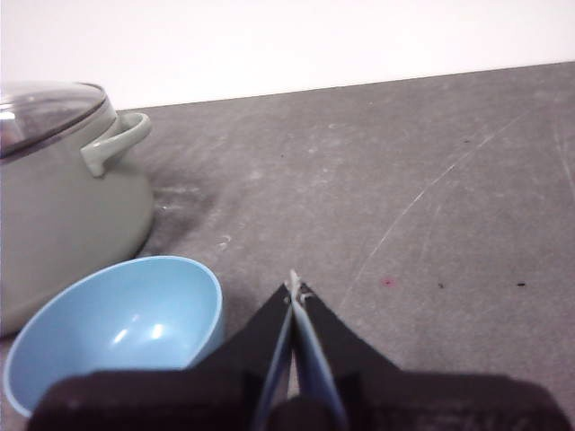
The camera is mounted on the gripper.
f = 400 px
1. Is the blue bowl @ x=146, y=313 on the gripper's right or left side?
left
2. What depth does the camera see the blue bowl at? Roughly is fine.
around 29 centimeters
